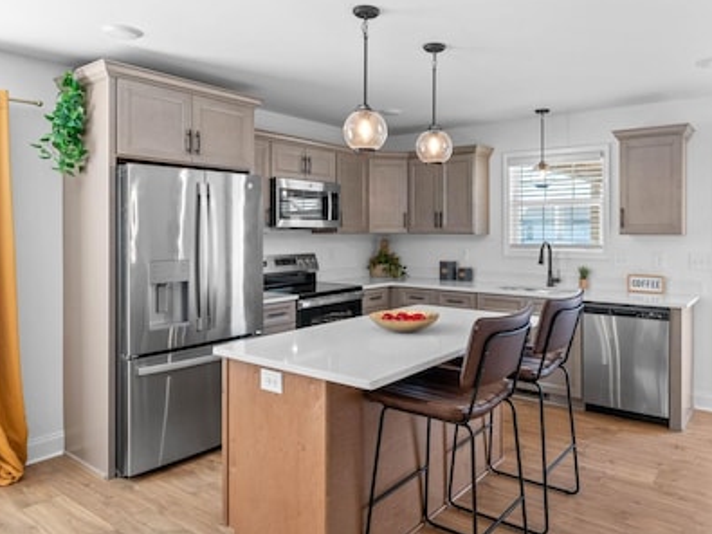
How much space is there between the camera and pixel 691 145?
14.1ft

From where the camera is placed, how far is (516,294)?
4689mm

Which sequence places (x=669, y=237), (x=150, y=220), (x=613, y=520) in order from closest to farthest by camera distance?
(x=613, y=520) < (x=150, y=220) < (x=669, y=237)

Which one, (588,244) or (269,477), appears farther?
(588,244)

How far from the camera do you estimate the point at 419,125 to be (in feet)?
18.7

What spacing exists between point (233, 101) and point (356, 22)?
50.7 inches

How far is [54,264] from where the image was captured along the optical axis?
389 cm

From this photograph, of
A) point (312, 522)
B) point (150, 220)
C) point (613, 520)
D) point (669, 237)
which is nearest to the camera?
point (312, 522)

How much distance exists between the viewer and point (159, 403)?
3.59 metres

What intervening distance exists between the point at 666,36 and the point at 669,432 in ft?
8.56

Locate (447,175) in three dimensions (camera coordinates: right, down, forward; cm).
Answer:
(89, -86, 551)

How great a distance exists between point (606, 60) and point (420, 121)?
2.23 metres

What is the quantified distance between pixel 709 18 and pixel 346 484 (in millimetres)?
2811

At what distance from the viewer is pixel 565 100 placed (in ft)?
14.8

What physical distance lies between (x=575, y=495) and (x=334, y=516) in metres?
1.48

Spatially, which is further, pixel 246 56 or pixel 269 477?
pixel 246 56

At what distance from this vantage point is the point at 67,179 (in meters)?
3.85

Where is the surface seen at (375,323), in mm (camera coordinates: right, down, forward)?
(112, 299, 3048)

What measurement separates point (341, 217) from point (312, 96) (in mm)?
1242

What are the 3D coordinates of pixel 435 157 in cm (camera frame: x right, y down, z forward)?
(44, -59, 313)

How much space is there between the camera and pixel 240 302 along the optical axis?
3.97 meters

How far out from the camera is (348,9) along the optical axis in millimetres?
2868

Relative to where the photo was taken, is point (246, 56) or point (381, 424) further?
point (246, 56)
